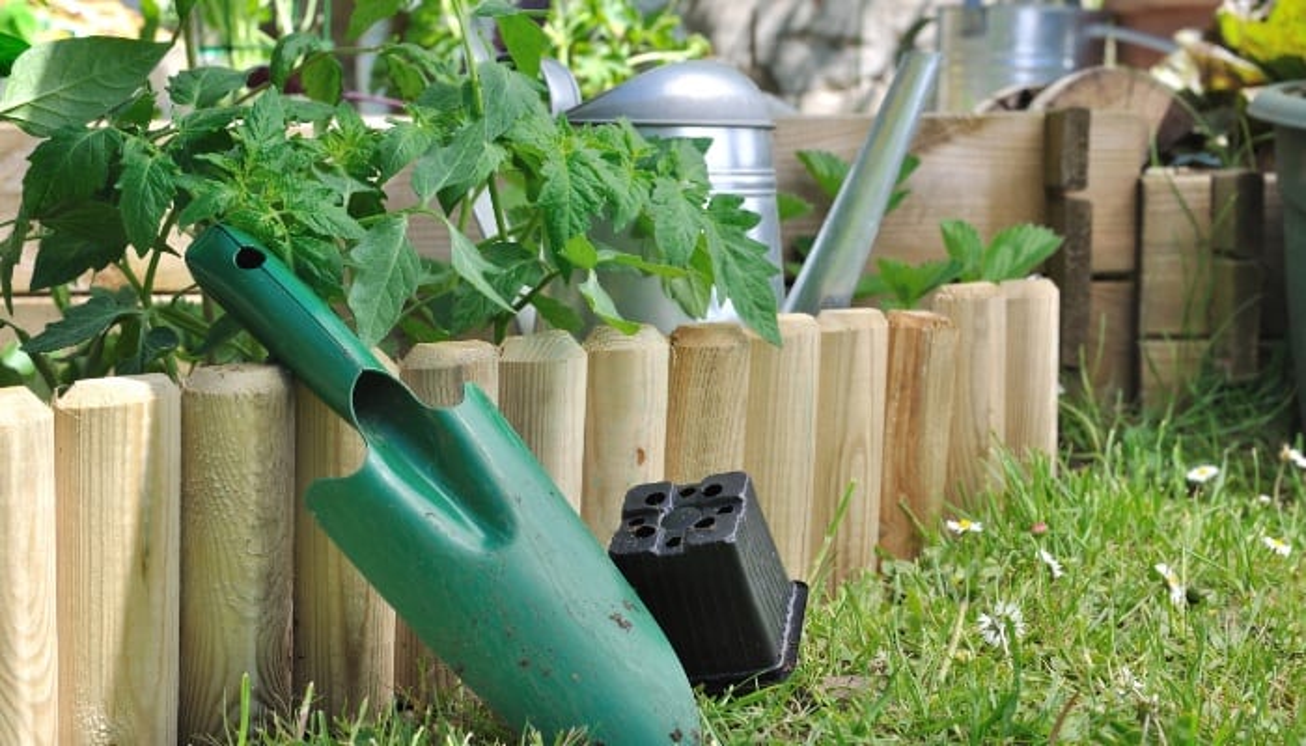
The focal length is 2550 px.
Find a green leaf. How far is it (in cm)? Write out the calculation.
Position in the image: (741, 265)
Edge pixels: (719, 194), (773, 344)
Span in pixels = √((773 - 719)² + (344 - 194)²) = 159 px
Real span ≈ 9.3 cm
Depth = focal length · real span / span in pixels = 2550 · 9.3 / 159 = 149.2 cm
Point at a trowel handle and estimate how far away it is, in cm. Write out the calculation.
Position in the image: (280, 314)
Edge pixels: (200, 235), (353, 383)
Span in pixels = √((353 - 200)² + (383 - 235)²) = 213 px
Real span ≈ 11.2 cm
Depth = focal length · real span / span in pixels = 2550 · 11.2 / 213 = 134.1 cm
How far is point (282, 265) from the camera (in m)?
1.355
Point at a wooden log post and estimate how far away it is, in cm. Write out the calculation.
Position in the image: (236, 545)
Edge pixels: (221, 735), (239, 366)
Span in pixels = √((239 - 221)² + (735 - 366)²) = 369 px
Real span ≈ 19.9 cm
Depth = focal length · real span / span in pixels = 2550 · 19.9 / 369 = 137.5 cm
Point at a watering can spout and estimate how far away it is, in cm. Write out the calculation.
Position in the image: (864, 194)
Edge pixels: (810, 312), (928, 53)
Span in pixels = √((928 - 810)² + (312 - 53)²) = 285 px
Real span ≈ 19.8 cm
Depth = focal length · real span / span in pixels = 2550 · 19.8 / 285 = 177.2 cm
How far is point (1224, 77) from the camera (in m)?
2.254
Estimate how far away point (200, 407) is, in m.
1.358
